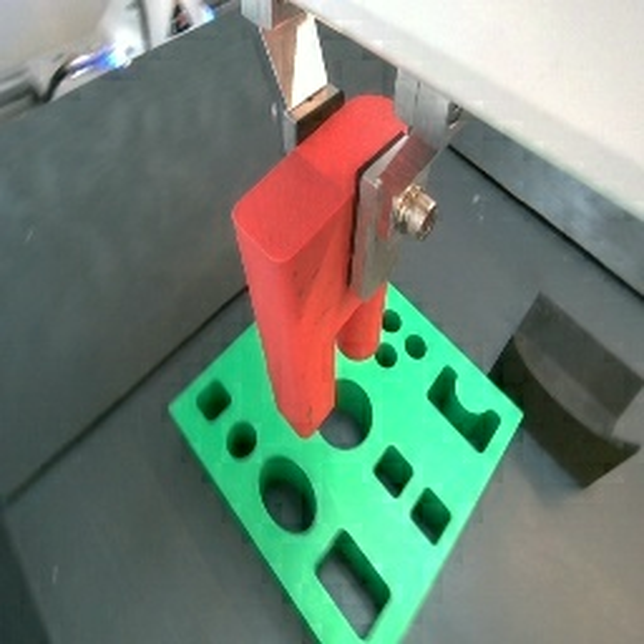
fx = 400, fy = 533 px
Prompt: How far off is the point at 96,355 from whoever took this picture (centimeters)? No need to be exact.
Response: Somewhere near 38 centimeters.

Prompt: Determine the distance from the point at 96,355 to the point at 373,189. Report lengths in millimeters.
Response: I get 356 millimeters.

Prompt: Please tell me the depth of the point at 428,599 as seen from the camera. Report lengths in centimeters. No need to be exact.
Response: Somewhere near 34 centimeters.

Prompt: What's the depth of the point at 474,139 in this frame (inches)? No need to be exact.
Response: About 24 inches.

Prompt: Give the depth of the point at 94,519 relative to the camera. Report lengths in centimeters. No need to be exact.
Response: Depth: 35 centimeters.

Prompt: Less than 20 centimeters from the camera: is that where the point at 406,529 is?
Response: no

